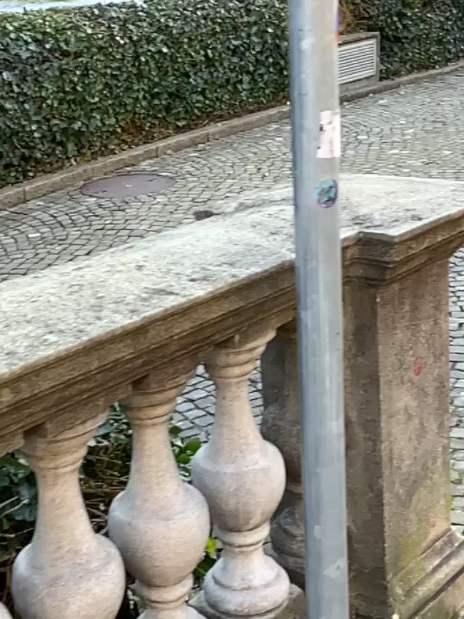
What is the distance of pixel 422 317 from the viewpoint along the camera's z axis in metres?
2.63

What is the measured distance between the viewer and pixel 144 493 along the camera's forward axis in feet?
6.98

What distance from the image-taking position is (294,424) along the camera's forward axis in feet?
8.38

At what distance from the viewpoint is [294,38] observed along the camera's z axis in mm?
1750

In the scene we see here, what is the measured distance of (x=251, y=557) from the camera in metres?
2.47

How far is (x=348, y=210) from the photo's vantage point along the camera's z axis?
242cm

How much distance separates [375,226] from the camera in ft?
7.80

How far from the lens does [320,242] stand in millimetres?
2016

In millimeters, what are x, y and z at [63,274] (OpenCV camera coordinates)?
(-286, -60, 1921)

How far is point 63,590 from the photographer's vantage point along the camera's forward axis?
1.96 meters
